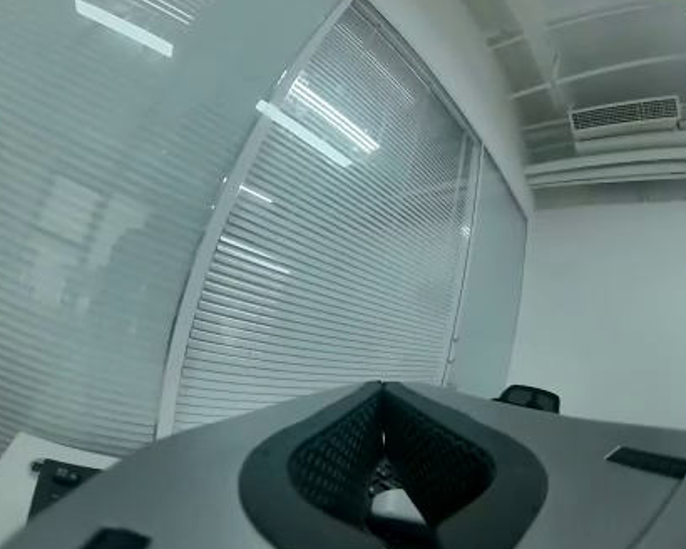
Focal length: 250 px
Input: What is the distance between the camera and the spot at pixel (325, 375) (m)?
Output: 0.72 m
Input: Along the viewing direction, how far away is the spot at pixel (556, 302) (m)?
Output: 1.53 m
Input: What's the straight distance from the spot at pixel (556, 302) over to the spot at pixel (558, 240) (m)?
Output: 0.54 m
Input: Find the depth of the spot at pixel (512, 96). (in m)
Output: 1.38 m
Input: Compared with the spot at pixel (581, 139), is the spot at pixel (512, 109) farther from the camera?
Output: yes
